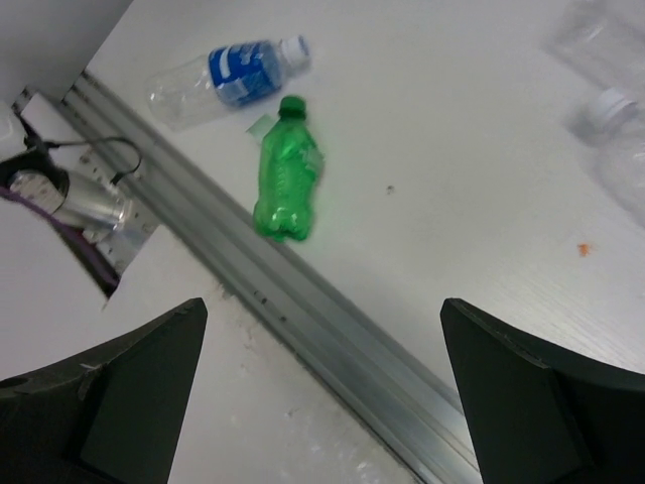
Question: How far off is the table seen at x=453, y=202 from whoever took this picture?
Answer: Approximately 38.1 centimetres.

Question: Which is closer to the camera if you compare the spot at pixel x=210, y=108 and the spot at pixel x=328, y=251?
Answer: The spot at pixel x=328, y=251.

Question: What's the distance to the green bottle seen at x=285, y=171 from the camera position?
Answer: Approximately 40.2 centimetres.

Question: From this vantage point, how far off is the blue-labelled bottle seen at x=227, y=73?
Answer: Approximately 44.5 centimetres.

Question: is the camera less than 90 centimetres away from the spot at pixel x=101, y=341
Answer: Yes.

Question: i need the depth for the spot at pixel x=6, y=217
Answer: Approximately 62.1 centimetres.

